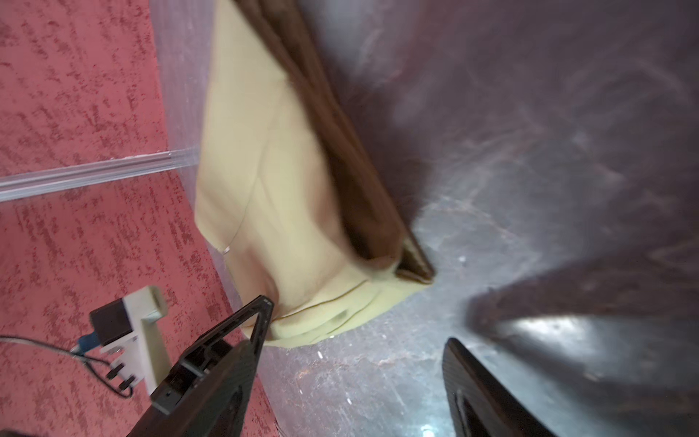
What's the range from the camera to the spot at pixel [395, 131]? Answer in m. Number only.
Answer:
0.10
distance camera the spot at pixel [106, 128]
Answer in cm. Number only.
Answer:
54
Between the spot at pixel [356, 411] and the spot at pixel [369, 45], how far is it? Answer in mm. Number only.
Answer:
245
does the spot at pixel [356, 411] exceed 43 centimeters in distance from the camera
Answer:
No
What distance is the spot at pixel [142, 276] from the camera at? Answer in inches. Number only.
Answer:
24
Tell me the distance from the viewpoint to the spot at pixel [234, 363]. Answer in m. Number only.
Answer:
0.08
